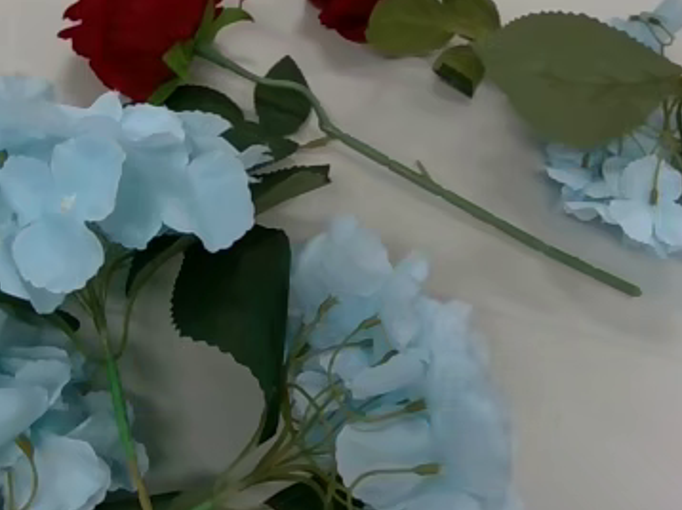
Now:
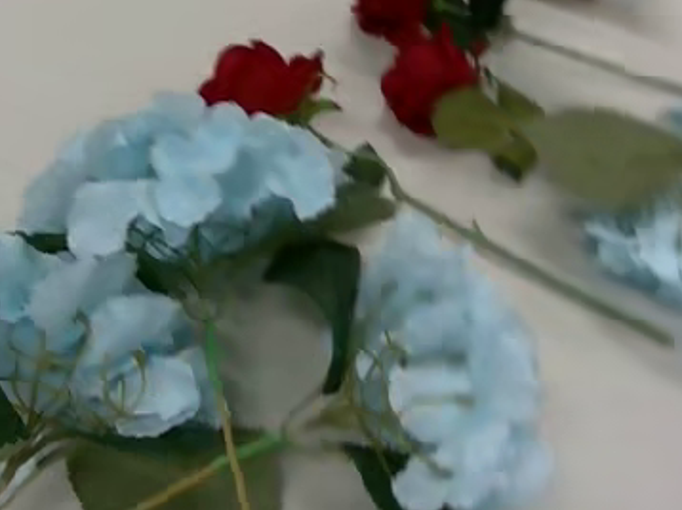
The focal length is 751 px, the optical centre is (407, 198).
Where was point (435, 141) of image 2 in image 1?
[368, 48]
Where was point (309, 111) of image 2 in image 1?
[212, 28]
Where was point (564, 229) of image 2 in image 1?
[521, 158]
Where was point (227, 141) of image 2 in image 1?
[104, 162]
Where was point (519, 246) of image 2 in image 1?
[470, 184]
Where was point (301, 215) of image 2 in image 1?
[213, 249]
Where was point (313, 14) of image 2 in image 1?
out of view
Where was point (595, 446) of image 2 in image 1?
[557, 429]
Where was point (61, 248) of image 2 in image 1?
out of view
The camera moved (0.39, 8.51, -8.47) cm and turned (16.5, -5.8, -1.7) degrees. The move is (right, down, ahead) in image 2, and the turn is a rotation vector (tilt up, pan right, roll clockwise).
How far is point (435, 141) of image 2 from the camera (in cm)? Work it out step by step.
Match in image 1: (368, 48)
Lens distortion: small
Without the rotation = (368, 48) rotated by (-16.5, 5.8, 1.7) degrees = (446, 267)
Parallax in y = 267 − 141 = 126 px
Pixels from centre = 267 − 198 = 69 px
Depth = (focal length × move down − pixels from centre × move ahead) ÷ parallax = (751 × 8.51 − 69 × (-8.47)) ÷ 126 = (6391.01 − (-584.43)) ÷ 126 = 6975.44 ÷ 126 = 55.4 cm
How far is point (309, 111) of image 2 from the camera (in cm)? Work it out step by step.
Match in image 1: (212, 28)
Lens distortion: small
Without the rotation = (212, 28) rotated by (-16.5, 5.8, 1.7) degrees = (297, 244)
Parallax in y = 244 − 111 = 133 px
Pixels from centre = 244 − 198 = 46 px
Depth = (focal length × move down − pixels from centre × move ahead) ÷ parallax = (751 × 8.51 − 46 × (-8.47)) ÷ 133 = (6391.01 − (-389.62)) ÷ 133 = 6780.63 ÷ 133 = 51.0 cm
